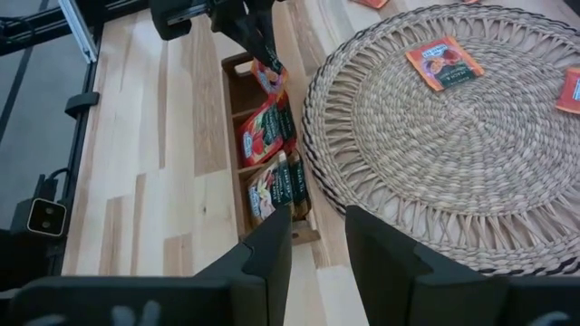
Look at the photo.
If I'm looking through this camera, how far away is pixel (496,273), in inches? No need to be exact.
Depth: 11 in.
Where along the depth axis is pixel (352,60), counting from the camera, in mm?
Depth: 419 mm.
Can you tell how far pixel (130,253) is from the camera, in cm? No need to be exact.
Its depth is about 36 cm.
